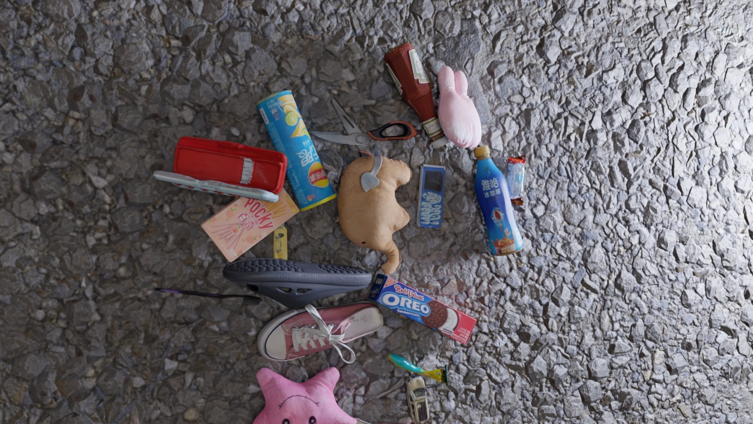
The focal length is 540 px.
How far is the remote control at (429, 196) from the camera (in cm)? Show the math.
Edge pixels: (433, 165), (428, 227)
True size across the view ≈ 12.4 cm
Size in pixels = √((433 − 428)² + (227 − 165)²) = 62 px
Distance = focal length × true size ÷ size in pixels = 540 × 12.4 ÷ 62 = 108.0 cm
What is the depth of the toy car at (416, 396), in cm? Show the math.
Edge pixels: (413, 375), (420, 423)
True size across the view ≈ 9.6 cm
Size in pixels = √((420 − 413)² + (423 − 375)²) = 49 px
Distance = focal length × true size ÷ size in pixels = 540 × 9.6 ÷ 49 = 105.8 cm
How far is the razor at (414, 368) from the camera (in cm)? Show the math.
Edge pixels: (389, 359), (447, 373)
True size across the view ≈ 11.8 cm
Size in pixels = √((447 − 389)² + (373 − 359)²) = 60 px
Distance = focal length × true size ÷ size in pixels = 540 × 11.8 ÷ 60 = 106.2 cm
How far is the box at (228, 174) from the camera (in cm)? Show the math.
Edge pixels: (154, 171), (281, 190)
True size across the view ≈ 21.7 cm
Size in pixels = √((281 − 154)² + (190 − 171)²) = 128 px
Distance = focal length × true size ÷ size in pixels = 540 × 21.7 ÷ 128 = 91.5 cm
